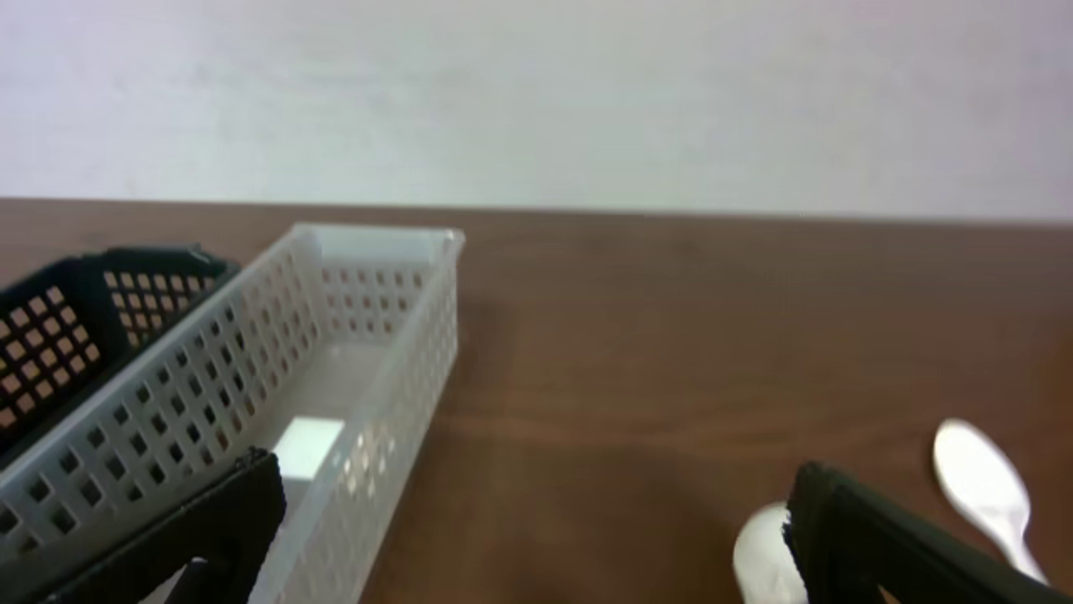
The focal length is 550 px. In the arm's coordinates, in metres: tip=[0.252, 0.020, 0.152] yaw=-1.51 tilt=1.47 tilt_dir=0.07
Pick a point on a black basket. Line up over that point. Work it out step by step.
Black basket: pixel (103, 301)
Where the gripper would land: below the image
Offset right in the image ≈ -0.285 m
Offset up in the image ≈ 0.232 m
Image right, in the arm's axes = (cos(yaw), sin(yaw)) = (cos(-1.51), sin(-1.51)) = (0.061, -0.998)
Image up, in the arm's axes = (-sin(yaw), cos(yaw)) = (0.998, 0.061)
Move = offset right × image right + offset up × image up = -0.285 × (0.061, -0.998) + 0.232 × (0.998, 0.061) = (0.214, 0.299) m
Target = tip + move = (0.252, 0.020) + (0.214, 0.299) = (0.466, 0.319) m
Length of the move = √(0.214² + 0.299²) = 0.368 m
Lined up to begin with (within 0.02 m)? 0.368 ≥ 0.02, so no
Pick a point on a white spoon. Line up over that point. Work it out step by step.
White spoon: pixel (981, 484)
Where the gripper would land: below the image
Offset right in the image ≈ 0.229 m
Offset up in the image ≈ 0.138 m
Image right, in the arm's axes = (cos(yaw), sin(yaw)) = (cos(-1.51), sin(-1.51)) = (0.061, -0.998)
Image up, in the arm's axes = (-sin(yaw), cos(yaw)) = (0.998, 0.061)
Move = offset right × image right + offset up × image up = 0.229 × (0.061, -0.998) + 0.138 × (0.998, 0.061) = (0.152, -0.220) m
Target = tip + move = (0.252, 0.020) + (0.152, -0.220) = (0.404, -0.200) m
Length of the move = √(0.152² + (-0.220)²) = 0.267 m
Lined up to begin with (within 0.02 m)? 0.267 ≥ 0.02, so no
